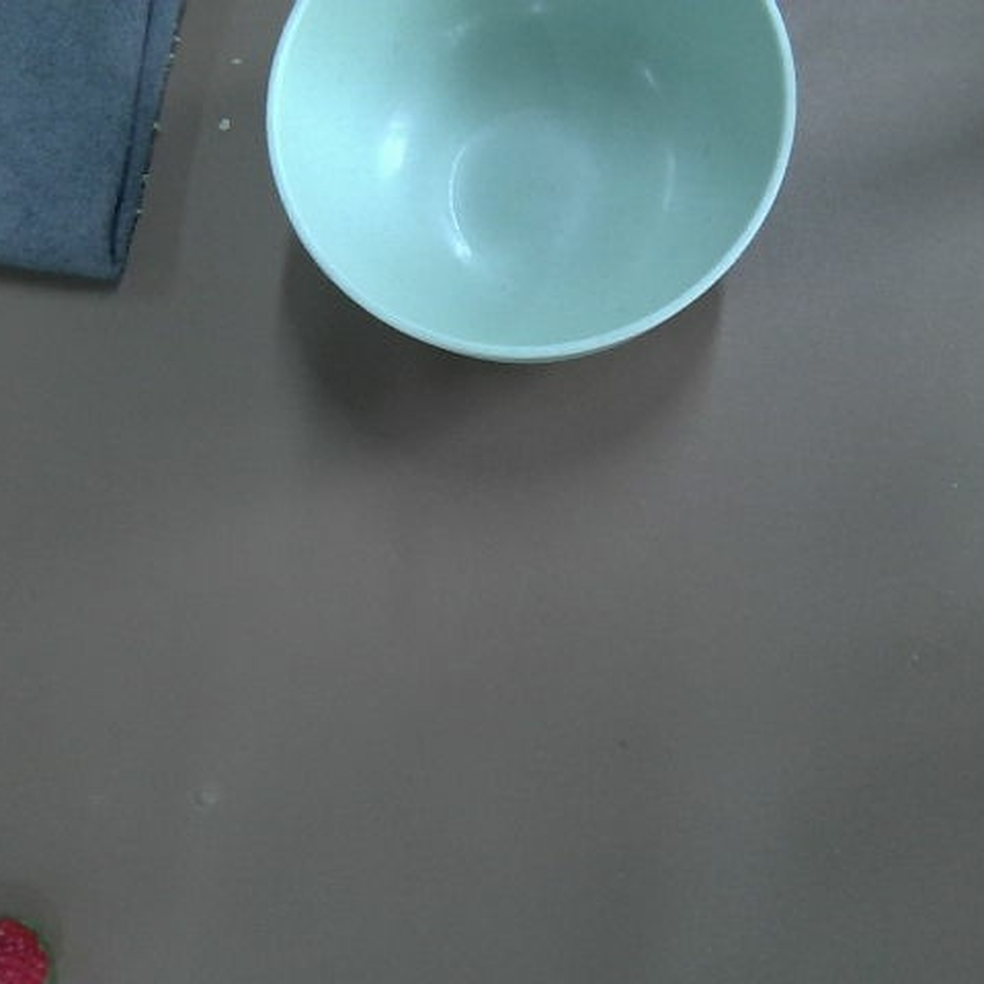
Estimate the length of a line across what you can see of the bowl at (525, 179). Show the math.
Real size ≈ 12.7 cm
Edges: (275, 180), (780, 180)
Size in pixels = 780 - 275 = 505 px
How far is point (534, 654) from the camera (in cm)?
28.1
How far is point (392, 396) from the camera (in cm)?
29.3
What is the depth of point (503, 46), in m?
0.288
